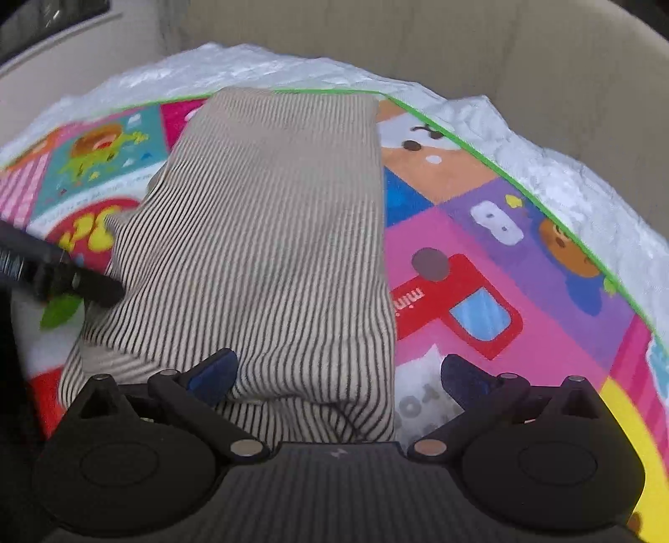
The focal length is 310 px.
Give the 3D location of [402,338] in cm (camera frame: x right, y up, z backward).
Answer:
(3.7, -3.3, -17.5)

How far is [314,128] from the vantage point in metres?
0.248

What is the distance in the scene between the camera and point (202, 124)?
0.223 meters

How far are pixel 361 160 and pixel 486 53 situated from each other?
389mm

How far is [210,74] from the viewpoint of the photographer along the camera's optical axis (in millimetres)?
478

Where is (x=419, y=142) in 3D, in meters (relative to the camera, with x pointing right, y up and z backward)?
(0.092, 0.159, -0.323)

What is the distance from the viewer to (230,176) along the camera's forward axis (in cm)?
20.6

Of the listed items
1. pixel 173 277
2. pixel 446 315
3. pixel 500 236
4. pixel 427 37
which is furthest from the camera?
pixel 427 37

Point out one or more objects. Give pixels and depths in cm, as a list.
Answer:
- beige padded wall (418, 46): 43.1 cm
- white quilted cover (565, 176): 35.5 cm
- mat (481, 267): 21.3 cm

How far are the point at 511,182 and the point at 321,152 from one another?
20.2 cm

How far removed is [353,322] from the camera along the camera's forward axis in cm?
16.0

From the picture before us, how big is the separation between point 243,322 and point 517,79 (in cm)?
53.3

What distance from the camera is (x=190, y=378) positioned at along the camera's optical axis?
0.308 feet

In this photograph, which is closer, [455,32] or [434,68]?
[455,32]

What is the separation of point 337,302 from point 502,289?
12.2cm

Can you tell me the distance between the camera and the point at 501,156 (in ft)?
1.106

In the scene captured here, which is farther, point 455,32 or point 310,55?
point 310,55

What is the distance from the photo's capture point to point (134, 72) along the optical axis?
526 millimetres
